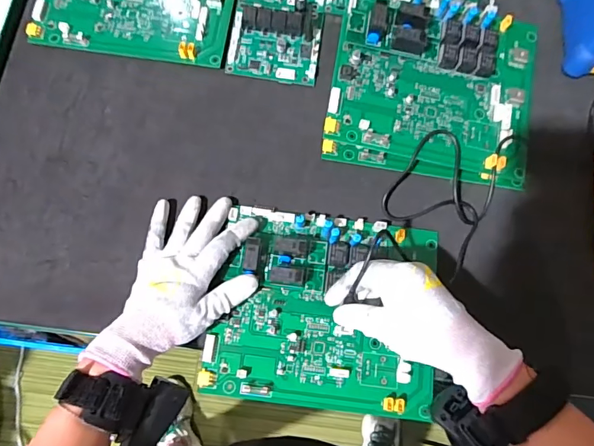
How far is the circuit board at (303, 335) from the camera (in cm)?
38.3
